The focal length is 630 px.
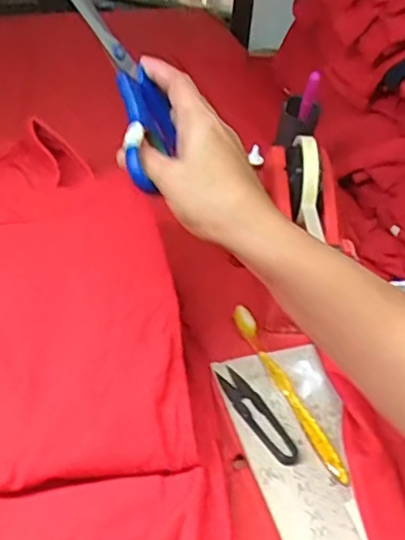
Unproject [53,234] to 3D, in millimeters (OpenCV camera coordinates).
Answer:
(-128, -30, 536)

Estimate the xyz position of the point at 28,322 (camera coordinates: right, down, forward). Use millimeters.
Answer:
(-137, 42, 489)

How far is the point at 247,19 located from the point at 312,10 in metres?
0.400

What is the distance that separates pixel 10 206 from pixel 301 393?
0.310 metres

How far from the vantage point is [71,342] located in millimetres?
485

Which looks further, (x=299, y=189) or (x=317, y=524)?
(x=299, y=189)

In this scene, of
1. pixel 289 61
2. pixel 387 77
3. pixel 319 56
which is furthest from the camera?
pixel 289 61

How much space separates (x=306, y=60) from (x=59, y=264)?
0.489m

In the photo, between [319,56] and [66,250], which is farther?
[319,56]

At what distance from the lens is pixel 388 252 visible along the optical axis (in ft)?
2.109

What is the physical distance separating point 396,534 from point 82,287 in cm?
29.5

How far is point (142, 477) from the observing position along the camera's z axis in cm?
42.4

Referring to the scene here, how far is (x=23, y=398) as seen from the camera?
456 mm

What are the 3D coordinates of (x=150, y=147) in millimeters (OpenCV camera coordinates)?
(-36, -83, 433)

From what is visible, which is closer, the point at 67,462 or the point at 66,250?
the point at 67,462

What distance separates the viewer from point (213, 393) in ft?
1.661

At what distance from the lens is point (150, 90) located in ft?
1.441

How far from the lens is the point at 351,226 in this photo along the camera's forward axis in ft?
2.255

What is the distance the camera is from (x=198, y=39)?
1.026 metres

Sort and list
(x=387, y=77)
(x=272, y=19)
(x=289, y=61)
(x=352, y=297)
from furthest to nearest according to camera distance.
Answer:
(x=272, y=19), (x=289, y=61), (x=387, y=77), (x=352, y=297)

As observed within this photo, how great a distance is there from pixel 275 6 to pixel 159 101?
0.704 meters

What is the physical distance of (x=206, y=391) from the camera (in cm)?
50.2

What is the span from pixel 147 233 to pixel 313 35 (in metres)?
0.412
